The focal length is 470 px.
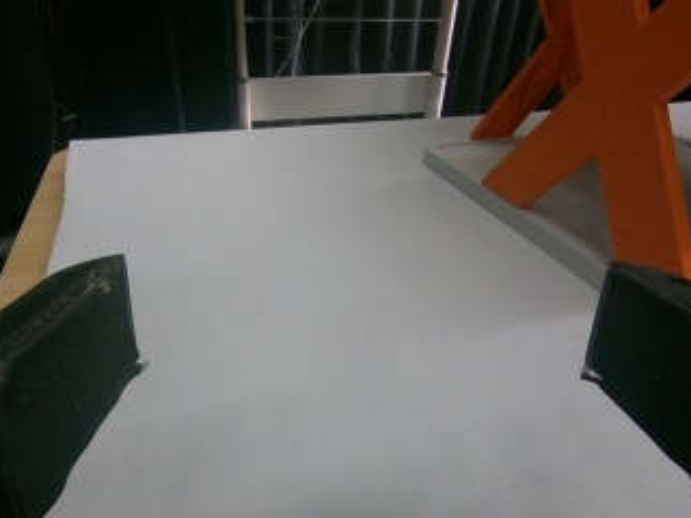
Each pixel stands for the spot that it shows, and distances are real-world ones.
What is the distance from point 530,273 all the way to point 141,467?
7.59 inches

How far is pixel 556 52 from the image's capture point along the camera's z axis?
369 mm

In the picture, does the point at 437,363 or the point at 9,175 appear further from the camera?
the point at 9,175

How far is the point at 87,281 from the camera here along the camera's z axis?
7.8cm

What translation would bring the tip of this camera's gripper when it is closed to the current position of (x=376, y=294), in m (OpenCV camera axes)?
(0.011, 0.009, 0.102)

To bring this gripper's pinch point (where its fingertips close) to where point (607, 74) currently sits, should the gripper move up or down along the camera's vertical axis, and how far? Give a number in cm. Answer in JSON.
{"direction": "up", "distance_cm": 8.8}

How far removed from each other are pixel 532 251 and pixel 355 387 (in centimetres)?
14.1

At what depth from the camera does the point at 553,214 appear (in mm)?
277

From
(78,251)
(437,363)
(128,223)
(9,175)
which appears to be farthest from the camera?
(9,175)

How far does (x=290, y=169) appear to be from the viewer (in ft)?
1.107

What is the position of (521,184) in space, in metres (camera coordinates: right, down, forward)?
(0.099, -0.042, 0.270)

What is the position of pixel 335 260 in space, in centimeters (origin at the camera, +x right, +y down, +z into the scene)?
(-0.5, 0.1, 23.9)

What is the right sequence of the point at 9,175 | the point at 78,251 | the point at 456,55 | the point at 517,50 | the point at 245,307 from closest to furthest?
the point at 245,307 < the point at 78,251 < the point at 9,175 < the point at 456,55 < the point at 517,50

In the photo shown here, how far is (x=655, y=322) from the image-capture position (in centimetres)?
8.0

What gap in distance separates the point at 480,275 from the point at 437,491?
0.122 m

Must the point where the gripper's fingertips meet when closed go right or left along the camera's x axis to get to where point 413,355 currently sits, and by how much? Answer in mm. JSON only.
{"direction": "right", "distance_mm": 23}

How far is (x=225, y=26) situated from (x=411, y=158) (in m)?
1.502

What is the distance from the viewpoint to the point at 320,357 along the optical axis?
17.9 centimetres

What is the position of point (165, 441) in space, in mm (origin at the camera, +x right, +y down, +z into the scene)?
(-56, 57, 143)

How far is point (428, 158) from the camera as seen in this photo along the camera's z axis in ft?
1.165

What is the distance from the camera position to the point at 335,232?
0.263 m

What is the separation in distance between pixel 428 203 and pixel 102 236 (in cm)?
19.3

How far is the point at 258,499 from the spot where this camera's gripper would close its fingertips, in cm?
6.8

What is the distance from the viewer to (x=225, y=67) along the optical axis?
5.453ft

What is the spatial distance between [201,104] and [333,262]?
1634mm

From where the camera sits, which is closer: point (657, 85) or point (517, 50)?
point (657, 85)
